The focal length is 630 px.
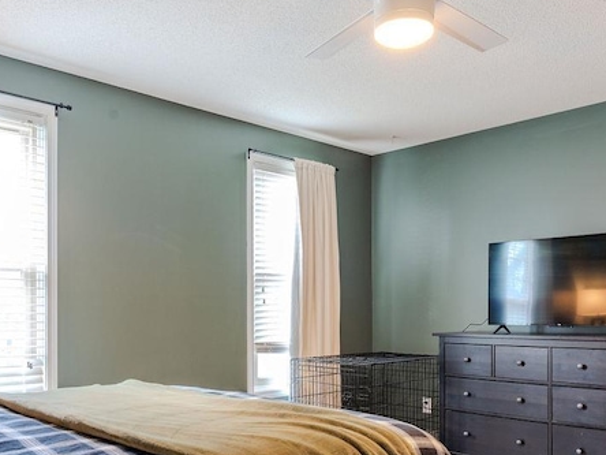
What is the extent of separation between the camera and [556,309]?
4234 millimetres

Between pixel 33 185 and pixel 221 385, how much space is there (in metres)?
1.90

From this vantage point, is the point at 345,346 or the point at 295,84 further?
the point at 345,346

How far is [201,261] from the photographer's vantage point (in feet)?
14.3

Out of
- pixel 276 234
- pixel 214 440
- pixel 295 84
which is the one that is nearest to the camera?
pixel 214 440

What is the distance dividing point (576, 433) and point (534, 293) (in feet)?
3.13

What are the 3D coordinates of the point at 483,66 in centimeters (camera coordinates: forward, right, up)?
(375, 104, 93)

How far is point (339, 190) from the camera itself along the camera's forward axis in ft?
18.3

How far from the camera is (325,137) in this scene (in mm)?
5363

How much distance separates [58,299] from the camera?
11.6 ft

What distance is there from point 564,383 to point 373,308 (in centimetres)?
212

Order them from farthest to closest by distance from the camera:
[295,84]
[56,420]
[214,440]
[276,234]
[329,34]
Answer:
1. [276,234]
2. [295,84]
3. [329,34]
4. [56,420]
5. [214,440]

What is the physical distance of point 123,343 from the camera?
384 centimetres

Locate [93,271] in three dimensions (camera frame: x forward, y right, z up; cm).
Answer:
(374, -127, -26)

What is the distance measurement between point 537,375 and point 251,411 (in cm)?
263

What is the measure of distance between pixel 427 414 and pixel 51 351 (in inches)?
122

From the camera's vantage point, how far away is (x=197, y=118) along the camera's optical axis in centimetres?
445

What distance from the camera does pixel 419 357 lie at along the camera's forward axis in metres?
5.16

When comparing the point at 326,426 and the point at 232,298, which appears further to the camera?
the point at 232,298

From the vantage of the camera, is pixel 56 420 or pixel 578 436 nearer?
pixel 56 420

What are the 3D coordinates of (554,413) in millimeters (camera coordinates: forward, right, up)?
(3940, 1550, -1147)

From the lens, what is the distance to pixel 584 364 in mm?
3849

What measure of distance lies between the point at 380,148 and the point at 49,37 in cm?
320
